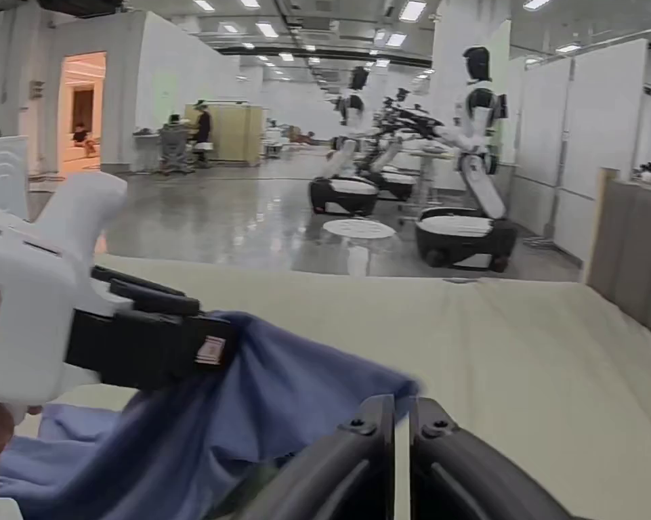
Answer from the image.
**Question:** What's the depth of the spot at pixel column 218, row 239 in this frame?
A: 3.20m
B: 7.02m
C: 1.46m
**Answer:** A: 3.20m

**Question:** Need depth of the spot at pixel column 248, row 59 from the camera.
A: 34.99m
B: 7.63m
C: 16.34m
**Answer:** B: 7.63m

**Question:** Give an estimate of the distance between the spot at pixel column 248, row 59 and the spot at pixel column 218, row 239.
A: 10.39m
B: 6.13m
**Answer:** B: 6.13m

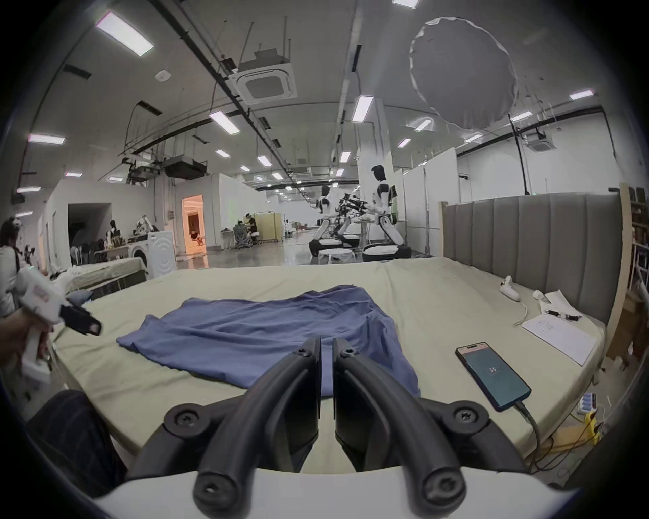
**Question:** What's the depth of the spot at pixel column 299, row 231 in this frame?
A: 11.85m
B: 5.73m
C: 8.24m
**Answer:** C: 8.24m

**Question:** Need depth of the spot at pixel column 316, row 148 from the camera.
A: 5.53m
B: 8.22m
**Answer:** B: 8.22m

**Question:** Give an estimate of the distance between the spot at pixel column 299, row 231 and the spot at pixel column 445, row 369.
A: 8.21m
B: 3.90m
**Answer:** A: 8.21m

